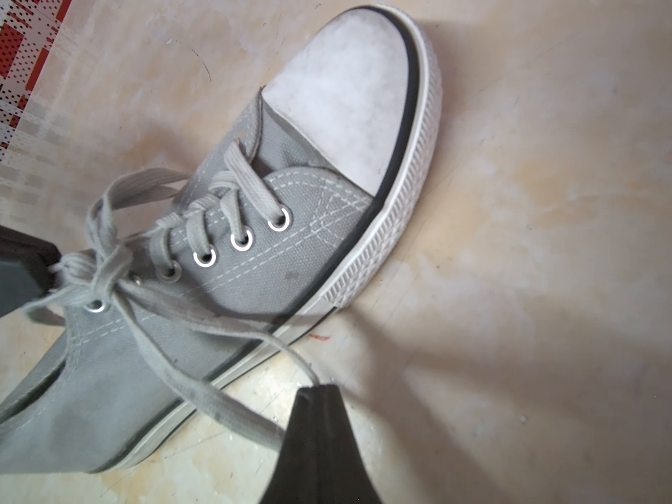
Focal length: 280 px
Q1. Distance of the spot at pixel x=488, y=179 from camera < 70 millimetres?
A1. No

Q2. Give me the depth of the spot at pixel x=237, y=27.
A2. About 197 millimetres

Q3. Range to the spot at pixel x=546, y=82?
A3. About 111 millimetres

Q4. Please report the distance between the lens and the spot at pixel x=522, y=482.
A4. About 93 millimetres

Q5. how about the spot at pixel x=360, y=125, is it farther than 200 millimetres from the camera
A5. No

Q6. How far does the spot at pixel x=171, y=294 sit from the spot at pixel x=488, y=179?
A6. About 129 millimetres

